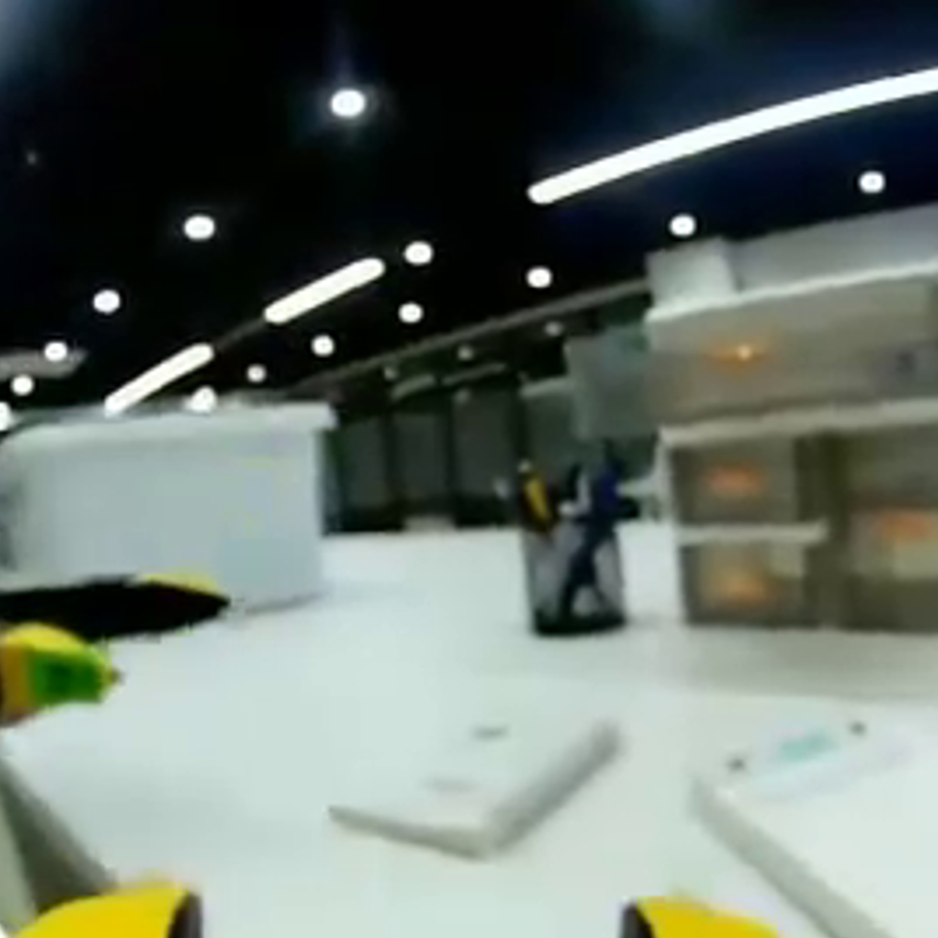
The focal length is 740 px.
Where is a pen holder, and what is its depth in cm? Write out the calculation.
Position in the image: (575, 586)
Edge pixels: (525, 582), (622, 569)
Size in the image = √((622 − 525)² + (582 − 569)²) = 98 px
Physical size ≈ 7.7 cm
Distance from the camera = focal length × physical size / size in the image = 740 × 7.7 / 98 = 58.1 cm
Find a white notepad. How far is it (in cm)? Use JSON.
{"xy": [936, 862], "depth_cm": 15.5}
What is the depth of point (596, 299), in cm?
543.3
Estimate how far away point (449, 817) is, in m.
0.257
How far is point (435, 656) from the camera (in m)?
0.561
